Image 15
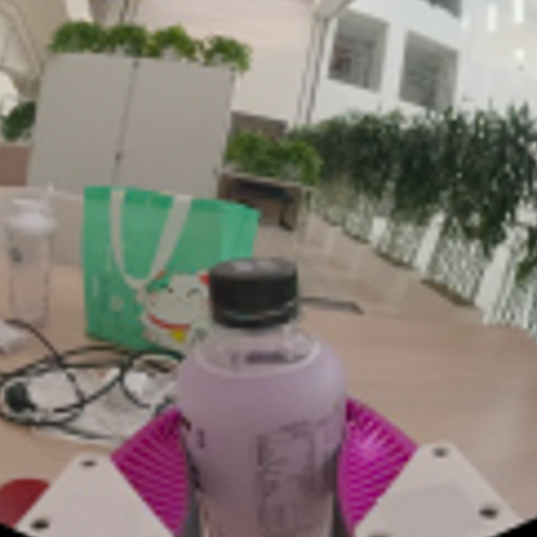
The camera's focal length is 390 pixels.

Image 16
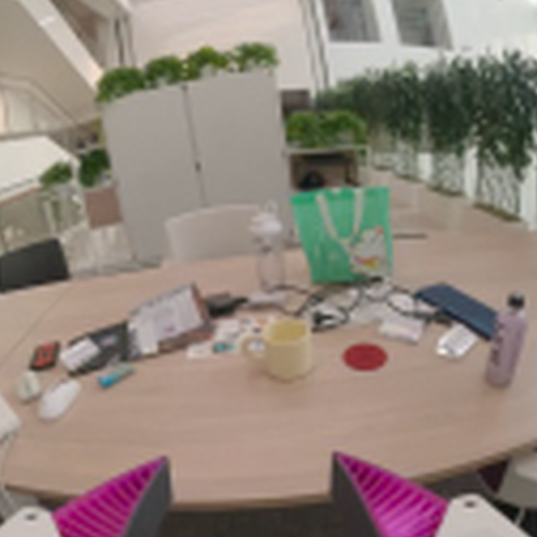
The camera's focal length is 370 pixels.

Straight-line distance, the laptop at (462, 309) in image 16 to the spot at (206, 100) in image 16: 2.86 m.
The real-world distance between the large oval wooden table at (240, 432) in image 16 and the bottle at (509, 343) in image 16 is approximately 0.50 m.
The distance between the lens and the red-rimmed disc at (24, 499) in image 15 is 0.26 m.
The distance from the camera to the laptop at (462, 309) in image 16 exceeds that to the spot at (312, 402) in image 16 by 0.22 m.
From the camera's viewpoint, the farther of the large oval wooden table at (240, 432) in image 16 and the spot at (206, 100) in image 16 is the spot at (206, 100) in image 16.
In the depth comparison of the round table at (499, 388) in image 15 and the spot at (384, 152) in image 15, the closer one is the round table at (499, 388) in image 15.
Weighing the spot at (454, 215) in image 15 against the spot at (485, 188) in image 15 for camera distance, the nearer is the spot at (485, 188) in image 15.
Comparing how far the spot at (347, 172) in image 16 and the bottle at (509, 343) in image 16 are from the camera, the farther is the spot at (347, 172) in image 16.
